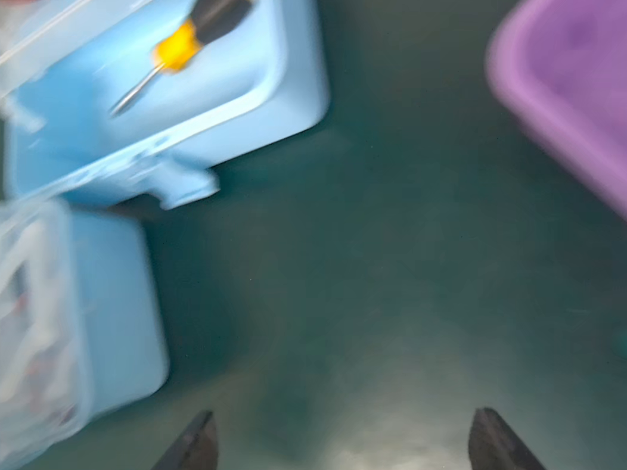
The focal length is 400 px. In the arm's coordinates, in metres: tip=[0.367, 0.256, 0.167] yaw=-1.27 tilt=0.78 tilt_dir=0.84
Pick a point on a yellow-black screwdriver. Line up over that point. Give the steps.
Yellow-black screwdriver: at (224, 4)
Spot straight below the gripper: (453, 354)
Error right in the picture ≈ -0.152 m
Error up in the picture ≈ 0.236 m
Picture right, in the arm's axes = (cos(yaw), sin(yaw)) = (cos(-1.27), sin(-1.27)) = (0.296, -0.955)
Picture up, in the arm's axes = (-sin(yaw), cos(yaw)) = (0.955, 0.296)
Move = error right · picture right + error up · picture up = -0.152 · (0.296, -0.955) + 0.236 · (0.955, 0.296) = (0.180, 0.215) m
Goal = tip + move = (0.367, 0.256) + (0.180, 0.215) = (0.547, 0.471) m
Length of the move = √(0.180² + 0.215²) = 0.280 m
Lined up before moving (within 0.02 m)? 0.280 ≥ 0.02, so no
